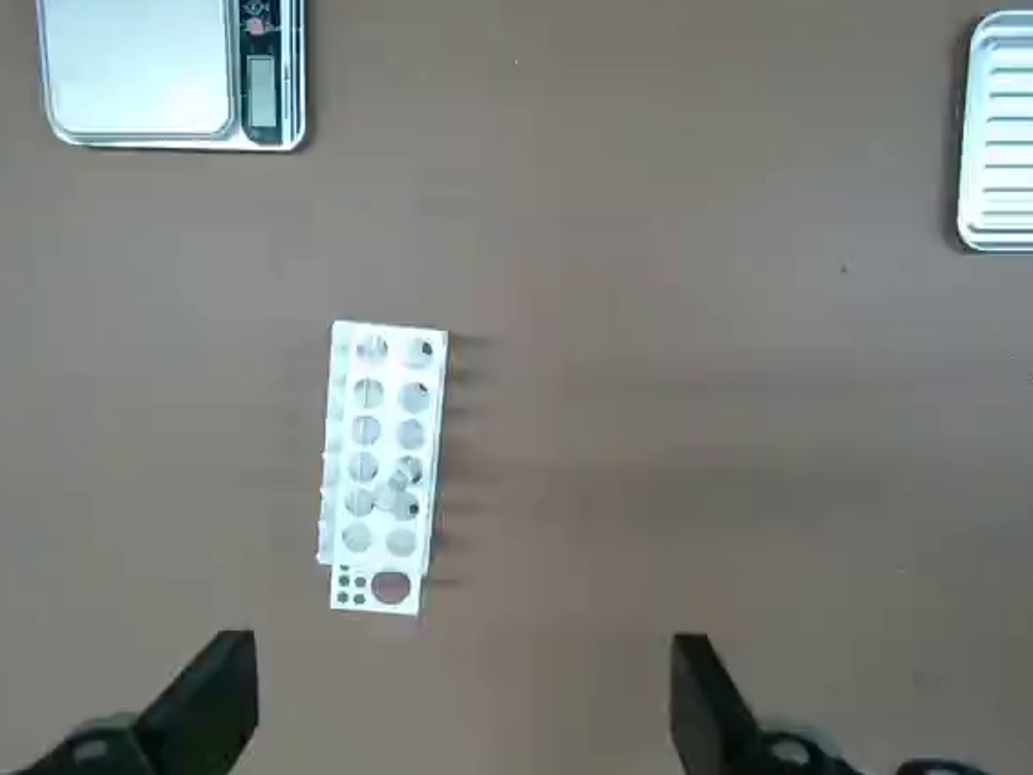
[request] What size is the white rack along its longest edge? (Unit: inches)
[reply] 8.8 inches.
